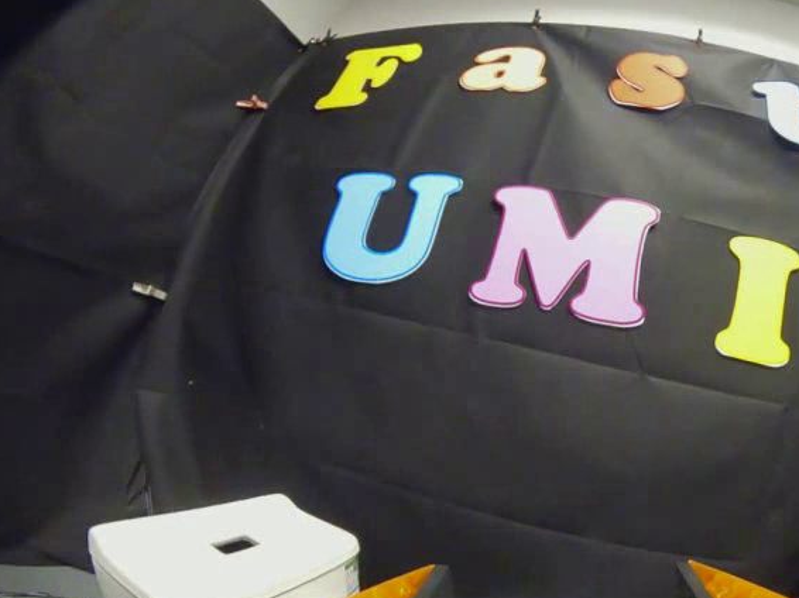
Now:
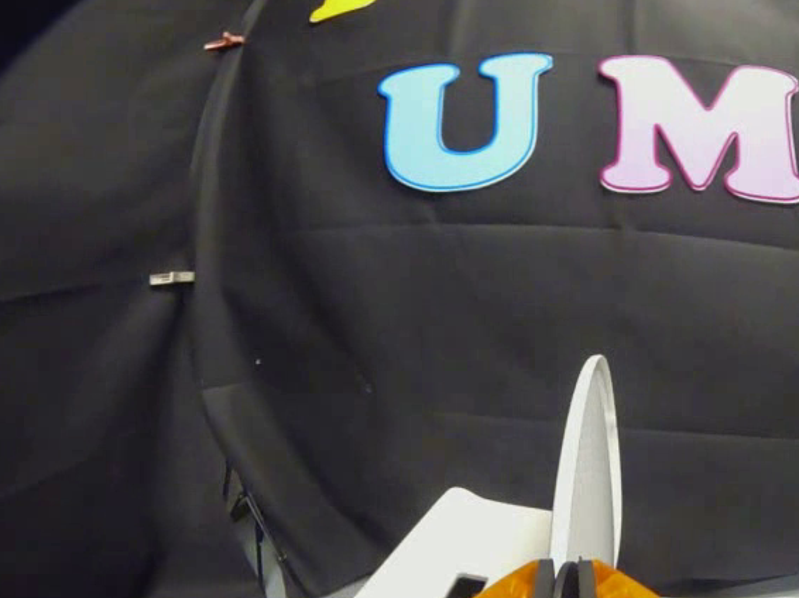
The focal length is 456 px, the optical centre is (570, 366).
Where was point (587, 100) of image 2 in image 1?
[477, 222]
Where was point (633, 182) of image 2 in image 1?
[492, 297]
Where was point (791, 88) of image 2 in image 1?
[652, 220]
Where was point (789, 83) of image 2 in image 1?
[652, 216]
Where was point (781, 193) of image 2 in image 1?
[618, 318]
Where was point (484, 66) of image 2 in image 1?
[413, 182]
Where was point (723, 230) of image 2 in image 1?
[561, 345]
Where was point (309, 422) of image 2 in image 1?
[215, 442]
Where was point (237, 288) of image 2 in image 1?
[193, 318]
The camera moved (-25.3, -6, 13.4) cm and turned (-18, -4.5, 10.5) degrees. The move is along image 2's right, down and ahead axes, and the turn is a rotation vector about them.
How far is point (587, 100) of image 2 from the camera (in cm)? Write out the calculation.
Match in image 1: (477, 222)
Lens distortion: too large to triangulate
Estimated depth ≈ 66.5 cm
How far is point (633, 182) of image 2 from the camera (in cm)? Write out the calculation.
Match in image 1: (492, 297)
Lens distortion: too large to triangulate
Estimated depth ≈ 70.9 cm
